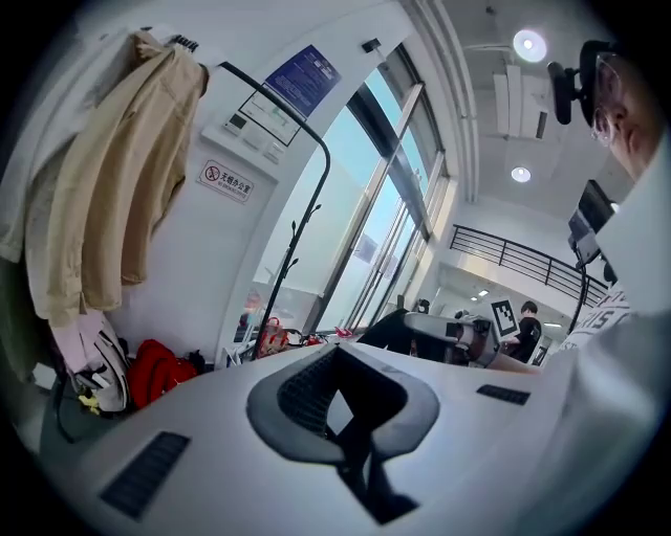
The camera's distance to point (222, 204) comes out to 2.1 ft.
Looking at point (409, 209) and point (212, 225), the one further back is point (409, 209).
Measured from the camera, point (274, 243) is 3.9 ft away.
